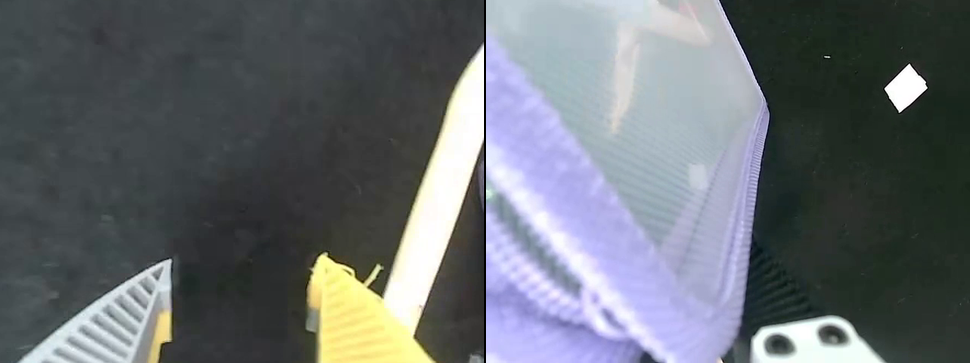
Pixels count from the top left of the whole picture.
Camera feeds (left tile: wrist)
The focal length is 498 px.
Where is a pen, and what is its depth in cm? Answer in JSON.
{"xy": [442, 190], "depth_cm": 15.5}
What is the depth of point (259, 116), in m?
0.144
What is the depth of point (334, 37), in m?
0.142
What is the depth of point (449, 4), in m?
0.144
